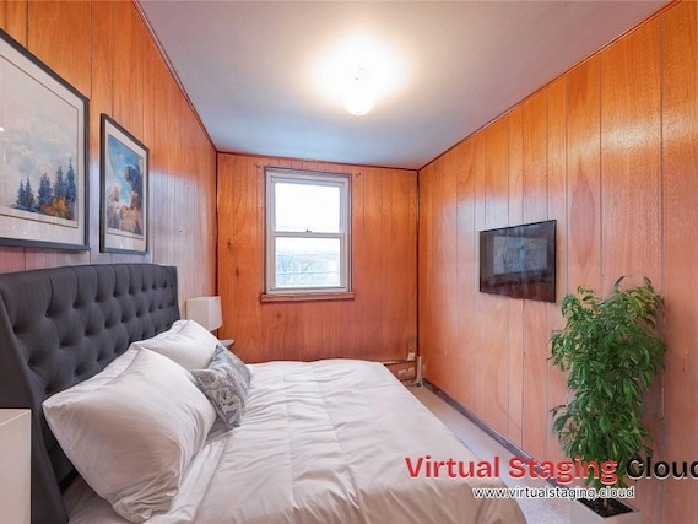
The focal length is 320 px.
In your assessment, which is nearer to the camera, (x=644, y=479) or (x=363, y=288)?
(x=644, y=479)

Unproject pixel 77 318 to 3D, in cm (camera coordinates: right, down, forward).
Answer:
(-92, 19, 106)

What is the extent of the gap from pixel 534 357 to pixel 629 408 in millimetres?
763

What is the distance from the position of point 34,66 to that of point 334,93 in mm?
1710

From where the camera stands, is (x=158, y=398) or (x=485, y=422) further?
(x=485, y=422)

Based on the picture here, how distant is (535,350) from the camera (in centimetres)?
222

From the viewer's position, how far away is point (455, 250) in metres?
3.26

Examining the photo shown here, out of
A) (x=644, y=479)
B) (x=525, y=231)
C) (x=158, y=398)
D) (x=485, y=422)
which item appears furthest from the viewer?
(x=485, y=422)

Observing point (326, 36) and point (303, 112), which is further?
point (303, 112)

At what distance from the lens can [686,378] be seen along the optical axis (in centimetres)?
142

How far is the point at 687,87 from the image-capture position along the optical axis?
4.63 ft

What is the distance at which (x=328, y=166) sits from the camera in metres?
3.79

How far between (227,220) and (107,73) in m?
2.19

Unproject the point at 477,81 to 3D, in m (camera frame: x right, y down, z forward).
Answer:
(0.86, -1.20, 2.14)

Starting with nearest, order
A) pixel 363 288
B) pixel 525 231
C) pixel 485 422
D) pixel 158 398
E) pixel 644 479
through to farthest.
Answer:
pixel 158 398, pixel 644 479, pixel 525 231, pixel 485 422, pixel 363 288

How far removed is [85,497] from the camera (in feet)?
3.20

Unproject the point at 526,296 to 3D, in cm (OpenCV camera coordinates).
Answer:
(126, 24, 229)

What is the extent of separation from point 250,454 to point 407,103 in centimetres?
244

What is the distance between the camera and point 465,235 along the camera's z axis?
3.10 metres

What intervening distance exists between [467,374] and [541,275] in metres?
1.30

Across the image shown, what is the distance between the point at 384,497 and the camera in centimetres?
108

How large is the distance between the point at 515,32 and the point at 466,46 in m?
0.24

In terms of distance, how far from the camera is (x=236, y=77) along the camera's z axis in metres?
2.12
